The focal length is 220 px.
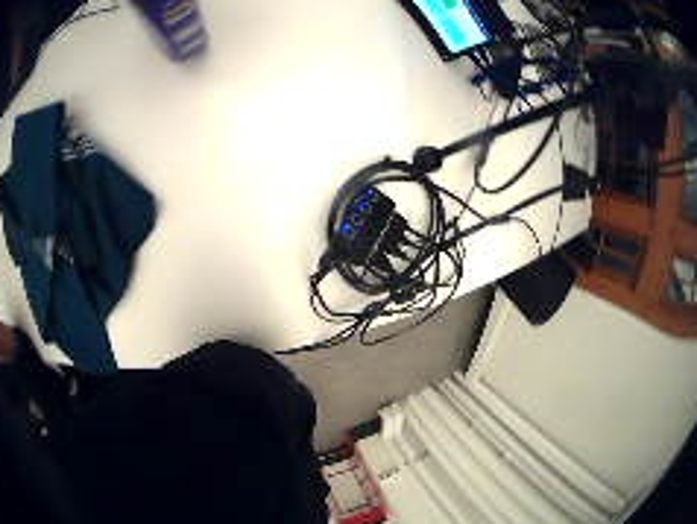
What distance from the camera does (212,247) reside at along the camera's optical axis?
0.205 metres

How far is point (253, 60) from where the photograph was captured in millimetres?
150

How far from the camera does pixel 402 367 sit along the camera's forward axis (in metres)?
1.758

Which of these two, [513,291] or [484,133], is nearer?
[484,133]

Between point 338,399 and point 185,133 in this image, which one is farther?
point 338,399

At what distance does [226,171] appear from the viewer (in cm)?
18.5

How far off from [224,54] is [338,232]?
218 mm

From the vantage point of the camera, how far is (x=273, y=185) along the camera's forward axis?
208 mm

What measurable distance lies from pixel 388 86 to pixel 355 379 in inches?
69.85

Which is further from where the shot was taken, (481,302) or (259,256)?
(481,302)

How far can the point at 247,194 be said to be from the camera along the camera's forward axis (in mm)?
201

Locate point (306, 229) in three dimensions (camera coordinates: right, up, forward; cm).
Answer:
(-4.6, 3.5, 23.8)

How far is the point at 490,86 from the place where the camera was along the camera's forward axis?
0.256 metres

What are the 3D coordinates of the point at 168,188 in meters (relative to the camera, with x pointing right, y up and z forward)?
(-0.175, 0.068, 0.167)

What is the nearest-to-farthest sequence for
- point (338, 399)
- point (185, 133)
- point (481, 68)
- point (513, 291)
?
1. point (185, 133)
2. point (481, 68)
3. point (513, 291)
4. point (338, 399)

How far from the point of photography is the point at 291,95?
0.179 meters

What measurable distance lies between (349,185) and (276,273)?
12.6 cm

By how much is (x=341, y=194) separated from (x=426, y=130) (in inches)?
5.95

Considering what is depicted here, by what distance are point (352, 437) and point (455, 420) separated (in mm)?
1037

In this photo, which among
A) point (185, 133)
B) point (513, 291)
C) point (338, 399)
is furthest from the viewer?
point (338, 399)

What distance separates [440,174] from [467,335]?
85.21 inches

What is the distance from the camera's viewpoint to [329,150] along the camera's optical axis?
0.707 feet

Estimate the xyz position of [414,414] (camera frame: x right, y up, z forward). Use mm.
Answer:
(667, -1540, 1933)
